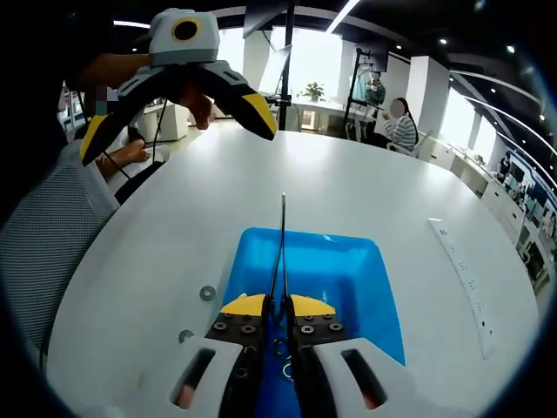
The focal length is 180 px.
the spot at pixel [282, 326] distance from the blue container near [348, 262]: 0.089 meters
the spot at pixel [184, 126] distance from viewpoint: 2.814 meters
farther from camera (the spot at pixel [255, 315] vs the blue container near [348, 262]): The blue container near [348, 262]
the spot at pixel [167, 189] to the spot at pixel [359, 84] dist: 1.812 meters
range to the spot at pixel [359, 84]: 1.291 meters
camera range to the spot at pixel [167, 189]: 0.285 meters
